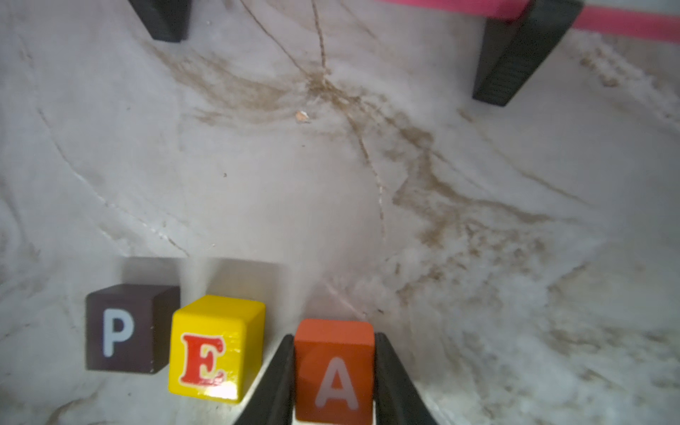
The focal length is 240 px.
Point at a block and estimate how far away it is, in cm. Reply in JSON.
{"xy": [334, 344], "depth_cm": 7.9}
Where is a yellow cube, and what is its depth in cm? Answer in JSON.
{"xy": [218, 326], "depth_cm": 8.6}
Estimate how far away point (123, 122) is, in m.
0.111
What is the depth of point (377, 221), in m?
0.100
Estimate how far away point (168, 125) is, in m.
0.109
